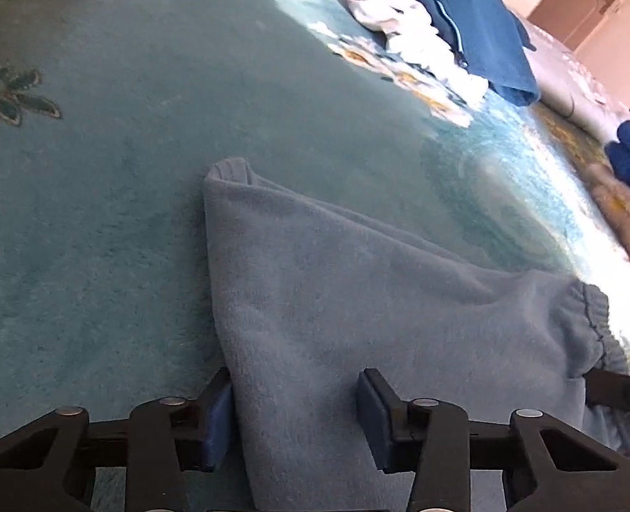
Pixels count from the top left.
Point to the folded light-blue fleece trousers.
Answer: (x=368, y=311)
What's the distance between the surface at (x=126, y=48) and the surface at (x=305, y=317)?
Answer: 215 mm
The surface at (x=502, y=345) — depth?
Answer: 191 mm
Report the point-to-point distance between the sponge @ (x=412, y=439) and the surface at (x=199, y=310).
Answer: not in view
